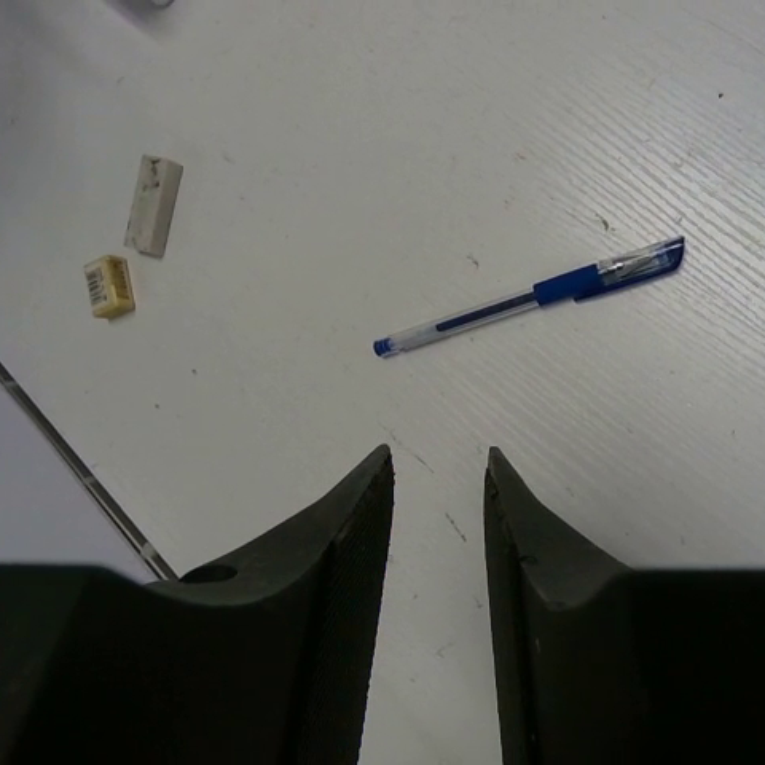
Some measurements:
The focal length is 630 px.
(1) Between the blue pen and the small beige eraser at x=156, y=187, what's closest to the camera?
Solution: the blue pen
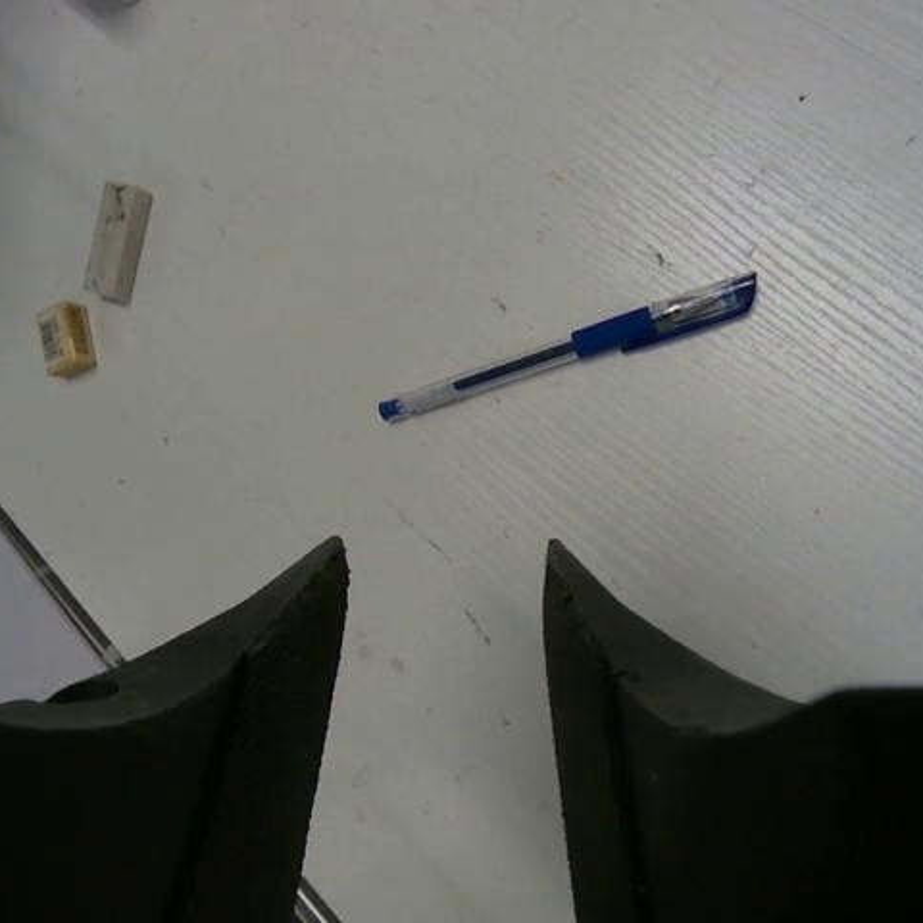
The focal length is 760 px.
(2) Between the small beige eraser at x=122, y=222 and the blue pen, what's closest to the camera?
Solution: the blue pen
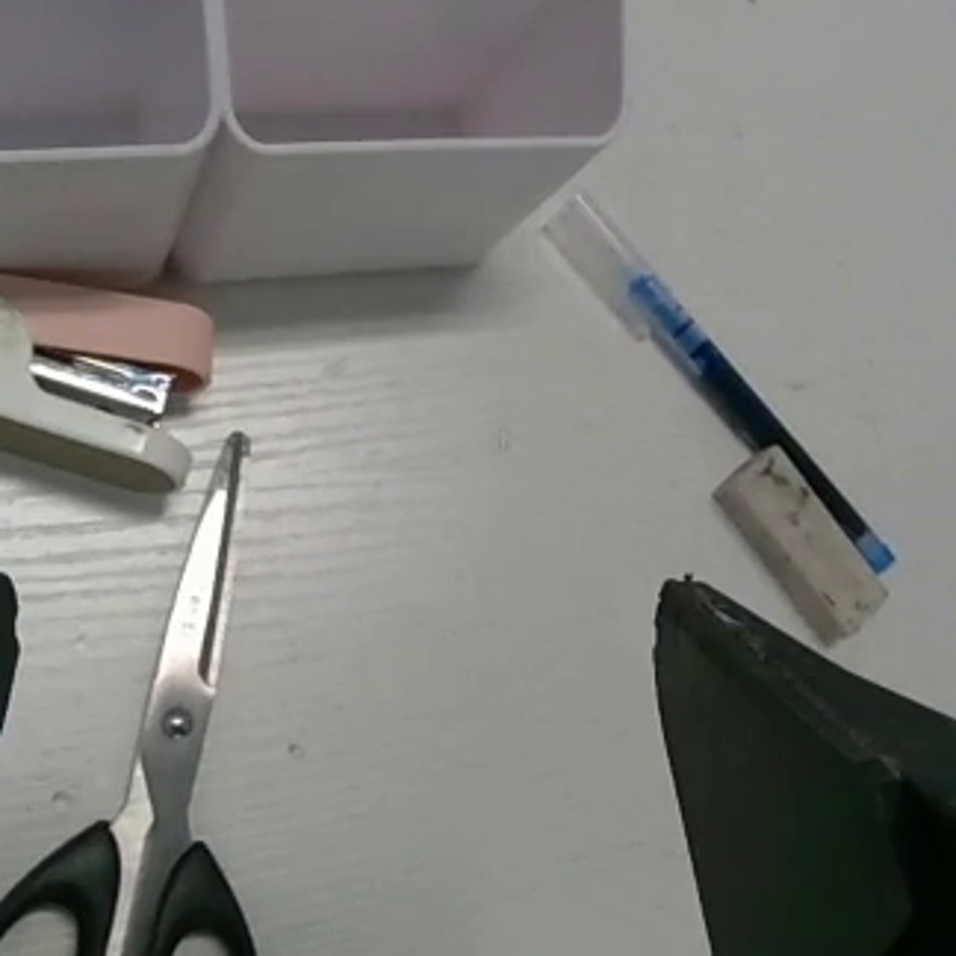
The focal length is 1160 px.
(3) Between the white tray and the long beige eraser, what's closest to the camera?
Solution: the white tray
